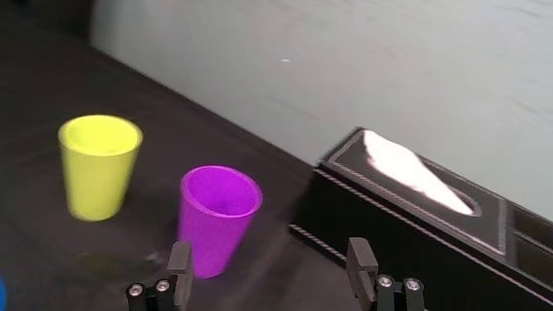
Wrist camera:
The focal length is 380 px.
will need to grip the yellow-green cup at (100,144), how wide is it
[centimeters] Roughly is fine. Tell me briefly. The width of the yellow-green cup at (100,144) is 6 cm.
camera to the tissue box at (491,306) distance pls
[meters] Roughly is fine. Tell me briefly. The tissue box at (491,306) appears at a camera distance of 0.31 m.
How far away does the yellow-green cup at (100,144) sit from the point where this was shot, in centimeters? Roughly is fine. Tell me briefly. Seen from the camera, the yellow-green cup at (100,144) lies at a depth of 36 cm.
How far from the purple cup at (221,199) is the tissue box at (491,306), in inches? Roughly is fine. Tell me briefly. From the tissue box at (491,306) to the purple cup at (221,199) it is 10 in.
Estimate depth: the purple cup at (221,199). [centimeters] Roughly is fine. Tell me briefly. Seen from the camera, the purple cup at (221,199) lies at a depth of 35 cm.
